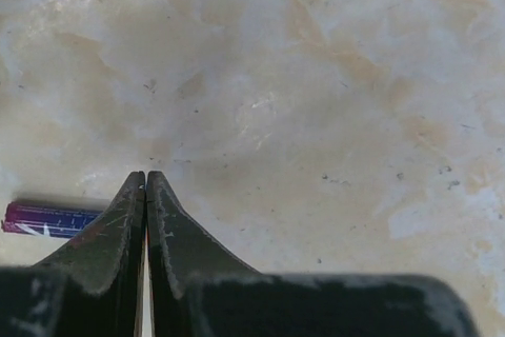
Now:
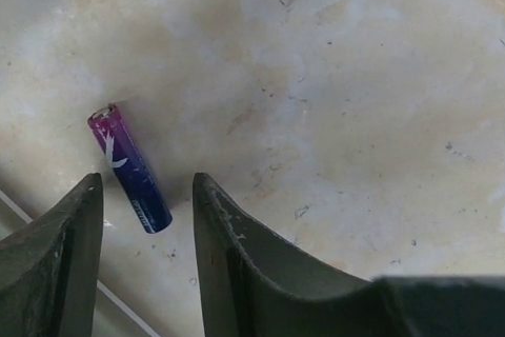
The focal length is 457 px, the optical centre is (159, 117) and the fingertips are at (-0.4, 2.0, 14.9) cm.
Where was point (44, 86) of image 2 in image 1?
out of view
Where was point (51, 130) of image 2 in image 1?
out of view
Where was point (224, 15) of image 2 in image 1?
[101, 105]
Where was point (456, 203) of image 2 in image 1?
[346, 223]
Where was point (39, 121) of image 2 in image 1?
out of view
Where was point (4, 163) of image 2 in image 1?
out of view
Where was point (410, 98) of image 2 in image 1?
[279, 145]
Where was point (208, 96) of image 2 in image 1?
[105, 171]
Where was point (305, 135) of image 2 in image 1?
[197, 189]
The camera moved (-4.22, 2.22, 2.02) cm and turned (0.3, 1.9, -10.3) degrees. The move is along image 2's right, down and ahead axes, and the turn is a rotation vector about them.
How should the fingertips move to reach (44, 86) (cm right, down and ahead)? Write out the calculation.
In image 1: out of view, so can't triangulate
Depth by eye: about 14.3 cm
Right of the camera = (x - centre x) * depth / focal length = (44 - 159) * 14.3 / 457 = -3.6 cm
Down from the camera = (y - centre y) * depth / focal length = (86 - 117) * 14.3 / 457 = -1.0 cm
Offset = (right, down, depth) - fingertips = (-3.6, -1.0, 14.3) - (-0.4, 2.0, 14.9) = (-3.2, -3.0, -0.6) cm
Between the fingers? no
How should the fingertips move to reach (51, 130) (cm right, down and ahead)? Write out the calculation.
In image 1: out of view, so can't triangulate
Depth by eye: about 14.8 cm
Right of the camera = (x - centre x) * depth / focal length = (51 - 159) * 14.8 / 457 = -3.5 cm
Down from the camera = (y - centre y) * depth / focal length = (130 - 117) * 14.8 / 457 = 0.4 cm
Offset = (right, down, depth) - fingertips = (-3.5, 0.4, 14.8) - (-0.4, 2.0, 14.9) = (-3.1, -1.6, -0.1) cm
Between the fingers? maybe
